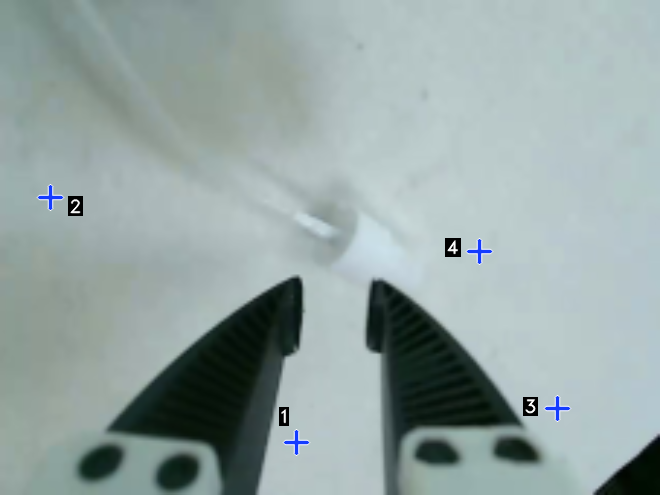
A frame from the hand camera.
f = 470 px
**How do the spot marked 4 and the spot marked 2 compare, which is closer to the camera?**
The spot marked 2

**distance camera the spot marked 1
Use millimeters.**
About 233mm

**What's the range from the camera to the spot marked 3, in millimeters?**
About 273mm

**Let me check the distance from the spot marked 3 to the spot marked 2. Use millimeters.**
About 274mm

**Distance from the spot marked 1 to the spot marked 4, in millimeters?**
About 128mm

